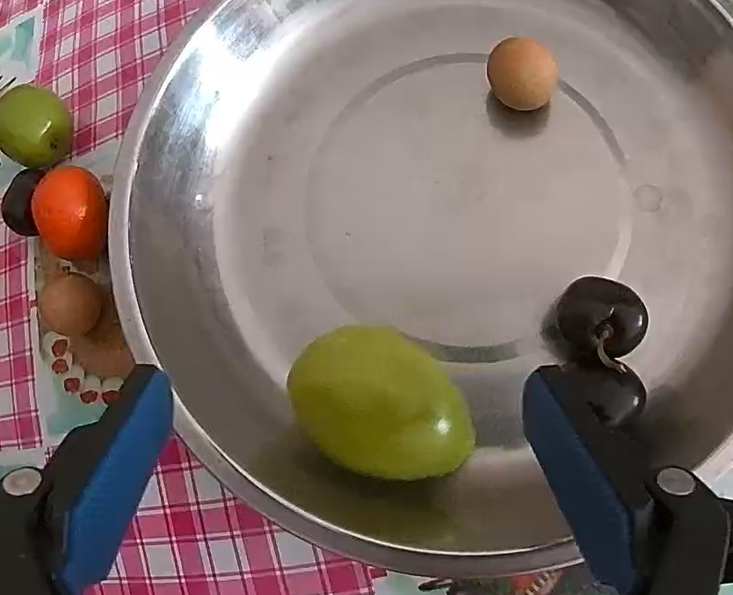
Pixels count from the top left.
(1) The dark plum at 602,316 and the surface at 41,257: which of them is farther from the lens? Write "n/a" for anything that's not in the picture.
Solution: surface at 41,257
(2) Give a pixel on a small brown longan, and its distance along the optical axis in cm. Write "n/a" for anything that's not in the picture.
Solution: 520,72, 16.5 centimeters
(3) Depth to the surface at 243,517, please. Answer in cm.
Solution: 17.1
(4) Does the surface at 279,171 lie farther from the camera than the green fruit at 380,404? True or false? Write "n/a" for anything that's not in the picture.
Solution: true
